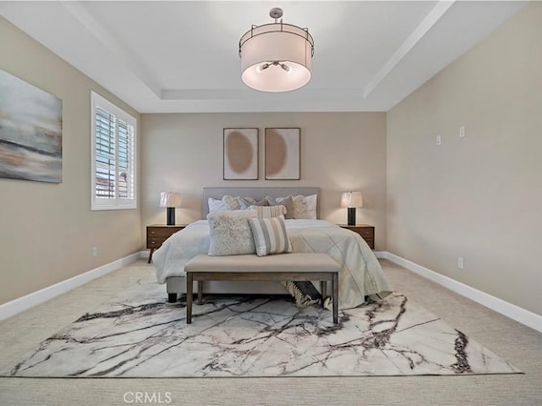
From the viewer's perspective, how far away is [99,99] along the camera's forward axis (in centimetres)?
383

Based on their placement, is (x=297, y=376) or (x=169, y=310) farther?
(x=169, y=310)

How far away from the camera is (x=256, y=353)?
1890 millimetres

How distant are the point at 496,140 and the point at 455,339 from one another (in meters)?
1.78

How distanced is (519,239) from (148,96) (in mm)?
4611

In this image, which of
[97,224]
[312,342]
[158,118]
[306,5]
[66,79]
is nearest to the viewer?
[312,342]

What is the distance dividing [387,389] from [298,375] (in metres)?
0.46

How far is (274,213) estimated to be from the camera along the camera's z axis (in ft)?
13.6

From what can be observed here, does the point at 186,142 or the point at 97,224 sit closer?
the point at 97,224

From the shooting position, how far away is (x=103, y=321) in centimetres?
234

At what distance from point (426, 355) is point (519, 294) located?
48.0 inches

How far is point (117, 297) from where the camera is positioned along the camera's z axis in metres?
2.92

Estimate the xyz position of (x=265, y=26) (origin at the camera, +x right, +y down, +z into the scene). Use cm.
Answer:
(-4, -138, 233)

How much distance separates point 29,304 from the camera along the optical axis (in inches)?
103

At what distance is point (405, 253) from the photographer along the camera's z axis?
4521mm

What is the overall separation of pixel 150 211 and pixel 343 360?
4.24 metres

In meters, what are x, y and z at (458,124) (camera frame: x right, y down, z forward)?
(1.98, -0.83, 3.25)

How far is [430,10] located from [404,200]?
2625mm

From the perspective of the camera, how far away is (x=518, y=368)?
1766 millimetres

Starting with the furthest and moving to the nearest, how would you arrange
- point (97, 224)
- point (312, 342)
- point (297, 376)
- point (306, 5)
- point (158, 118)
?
point (158, 118) → point (97, 224) → point (306, 5) → point (312, 342) → point (297, 376)

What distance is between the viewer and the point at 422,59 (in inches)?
129

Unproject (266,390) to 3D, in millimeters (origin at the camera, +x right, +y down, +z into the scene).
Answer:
(-24, 966, 1546)

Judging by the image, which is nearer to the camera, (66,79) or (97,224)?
(66,79)
